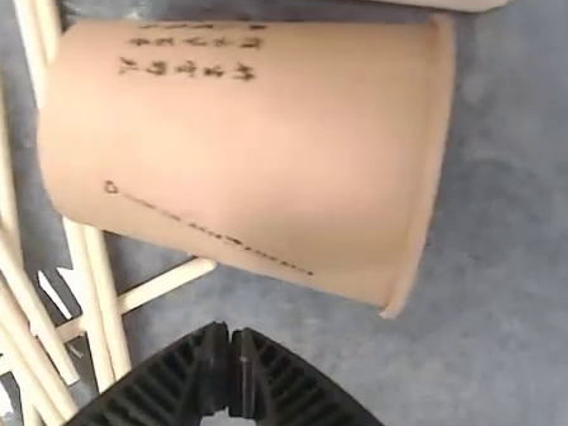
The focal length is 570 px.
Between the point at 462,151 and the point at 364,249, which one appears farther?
the point at 462,151

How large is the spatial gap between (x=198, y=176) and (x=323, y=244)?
3.2 cm

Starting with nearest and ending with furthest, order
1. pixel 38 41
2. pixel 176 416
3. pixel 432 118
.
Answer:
pixel 176 416, pixel 432 118, pixel 38 41

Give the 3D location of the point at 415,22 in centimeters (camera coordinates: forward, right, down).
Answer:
(18.2, 4.0, -5.9)

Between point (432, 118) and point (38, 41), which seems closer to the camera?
point (432, 118)

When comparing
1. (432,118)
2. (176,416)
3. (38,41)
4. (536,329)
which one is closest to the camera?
(176,416)

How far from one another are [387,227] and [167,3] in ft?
0.344

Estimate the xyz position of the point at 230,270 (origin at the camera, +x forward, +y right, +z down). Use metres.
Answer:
(0.191, -0.018, 0.019)

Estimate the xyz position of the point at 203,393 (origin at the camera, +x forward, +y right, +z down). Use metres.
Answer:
(0.115, -0.016, 0.037)

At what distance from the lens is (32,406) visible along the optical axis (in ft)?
0.606

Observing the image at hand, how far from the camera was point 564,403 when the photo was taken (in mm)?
199

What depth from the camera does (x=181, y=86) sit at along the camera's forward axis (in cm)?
13.1

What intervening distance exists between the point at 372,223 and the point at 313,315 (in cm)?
7.6

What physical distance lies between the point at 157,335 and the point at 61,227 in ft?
0.157

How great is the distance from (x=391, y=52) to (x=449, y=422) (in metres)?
0.135

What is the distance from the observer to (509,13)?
0.599 feet

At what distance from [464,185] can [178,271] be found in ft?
0.321

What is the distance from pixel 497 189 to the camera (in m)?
0.189

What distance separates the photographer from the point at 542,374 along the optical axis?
197mm

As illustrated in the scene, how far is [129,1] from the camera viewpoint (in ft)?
0.589

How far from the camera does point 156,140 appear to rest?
132mm

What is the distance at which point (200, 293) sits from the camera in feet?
0.627
